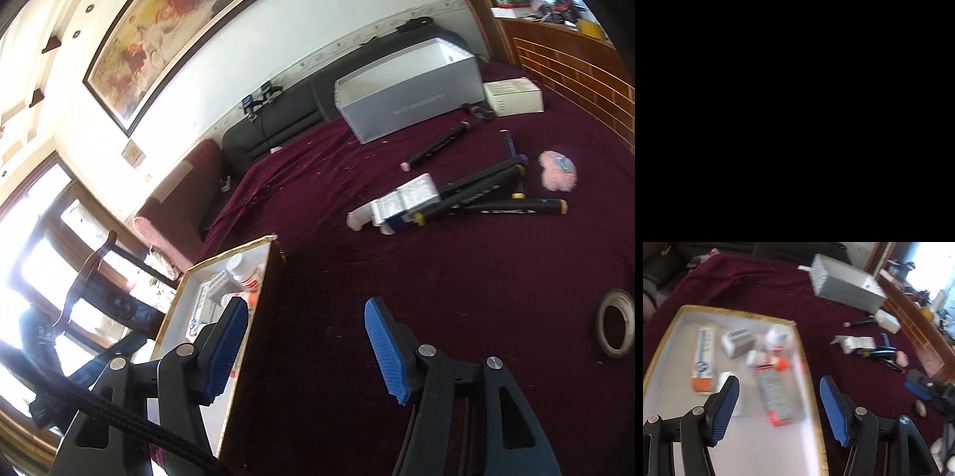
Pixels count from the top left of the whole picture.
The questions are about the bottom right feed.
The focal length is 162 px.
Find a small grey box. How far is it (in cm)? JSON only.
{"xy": [737, 342], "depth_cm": 25.0}
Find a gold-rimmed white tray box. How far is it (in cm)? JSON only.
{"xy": [811, 397], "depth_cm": 21.4}
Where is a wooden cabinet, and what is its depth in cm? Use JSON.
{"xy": [917, 329], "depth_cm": 85.2}
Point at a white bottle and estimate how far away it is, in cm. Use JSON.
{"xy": [777, 336], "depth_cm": 26.1}
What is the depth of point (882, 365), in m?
0.372
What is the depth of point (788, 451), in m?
0.179
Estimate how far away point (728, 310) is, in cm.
29.6
